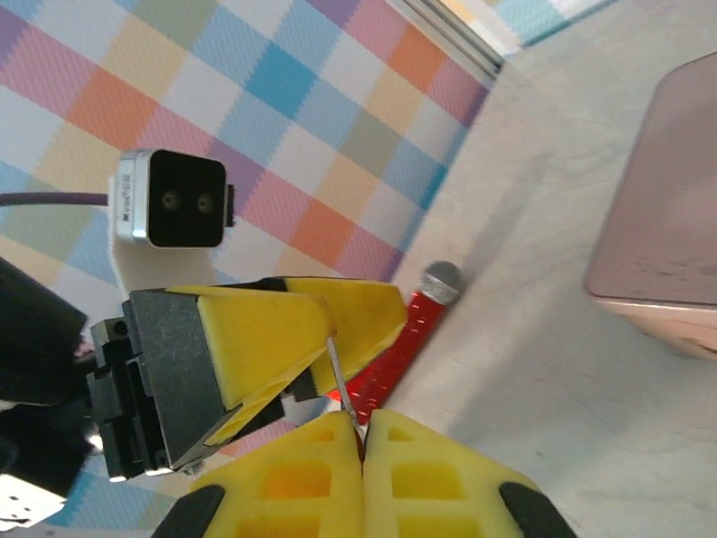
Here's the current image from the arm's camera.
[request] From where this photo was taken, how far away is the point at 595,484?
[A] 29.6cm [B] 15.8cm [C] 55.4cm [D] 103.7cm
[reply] A
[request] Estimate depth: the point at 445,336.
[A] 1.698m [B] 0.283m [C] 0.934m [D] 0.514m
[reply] D
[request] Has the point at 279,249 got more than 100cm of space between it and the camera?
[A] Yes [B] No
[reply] B
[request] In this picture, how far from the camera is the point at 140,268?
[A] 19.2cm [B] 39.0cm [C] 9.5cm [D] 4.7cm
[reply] A
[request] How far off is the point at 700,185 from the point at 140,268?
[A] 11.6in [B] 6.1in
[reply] A
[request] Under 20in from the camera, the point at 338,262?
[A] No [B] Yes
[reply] A
